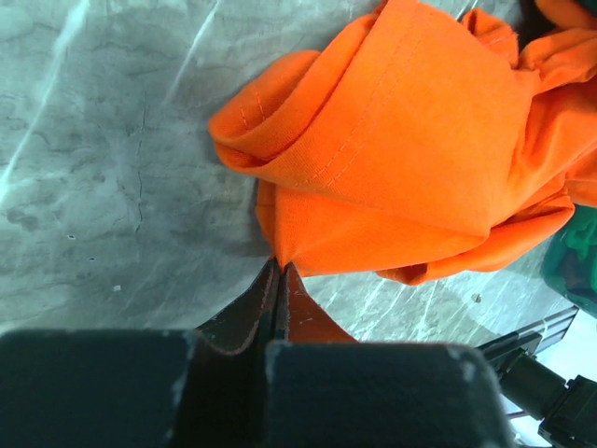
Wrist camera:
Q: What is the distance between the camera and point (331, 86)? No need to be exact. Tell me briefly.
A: The distance between the lens and point (331, 86) is 12cm.
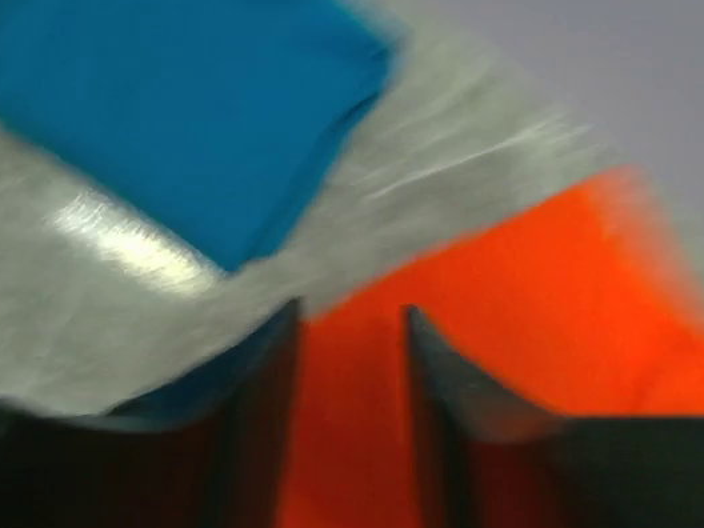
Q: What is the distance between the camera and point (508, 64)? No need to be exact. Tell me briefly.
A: The distance between the lens and point (508, 64) is 43cm.
